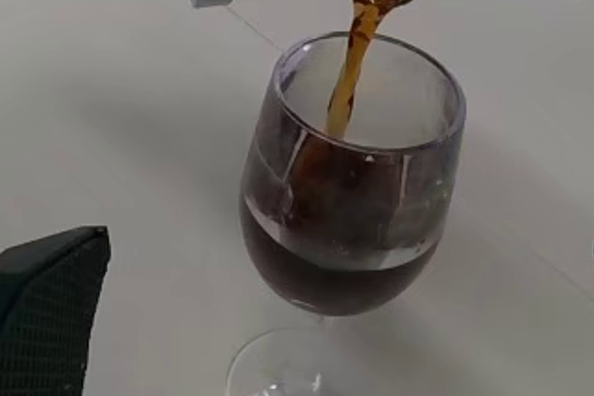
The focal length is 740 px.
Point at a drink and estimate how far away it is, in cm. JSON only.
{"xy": [345, 285], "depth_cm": 23.2}
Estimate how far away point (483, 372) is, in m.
0.355
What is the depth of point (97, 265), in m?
0.099
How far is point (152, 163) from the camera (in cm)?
42.9
